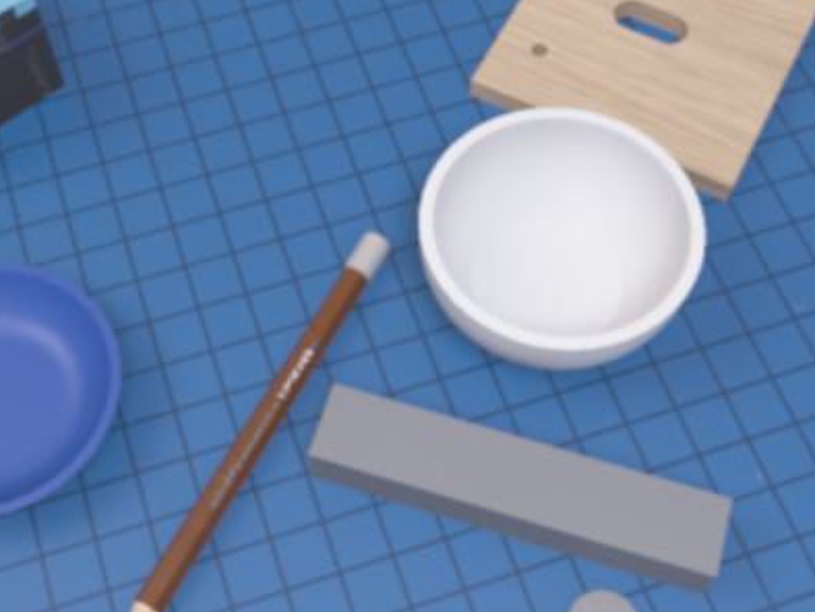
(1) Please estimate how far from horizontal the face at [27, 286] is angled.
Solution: Approx. 52°.
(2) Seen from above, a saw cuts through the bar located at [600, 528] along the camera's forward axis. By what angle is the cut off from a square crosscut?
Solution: Approx. 17°.
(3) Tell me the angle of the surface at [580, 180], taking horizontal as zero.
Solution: Approx. 60°.
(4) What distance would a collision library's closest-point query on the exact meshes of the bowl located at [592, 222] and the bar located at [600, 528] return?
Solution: Approx. 2.1 centimeters.
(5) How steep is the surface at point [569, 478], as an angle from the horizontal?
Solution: Approx. 0°.
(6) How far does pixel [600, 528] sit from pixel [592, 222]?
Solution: Approx. 10.7 centimeters.
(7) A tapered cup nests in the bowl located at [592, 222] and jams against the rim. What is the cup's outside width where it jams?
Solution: Approx. 7.5 centimeters.
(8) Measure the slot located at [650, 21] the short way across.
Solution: Approx. 1.3 centimeters.
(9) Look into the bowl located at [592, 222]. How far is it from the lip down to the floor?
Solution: Approx. 3.4 centimeters.
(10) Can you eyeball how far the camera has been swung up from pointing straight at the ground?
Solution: Approx. 28°.
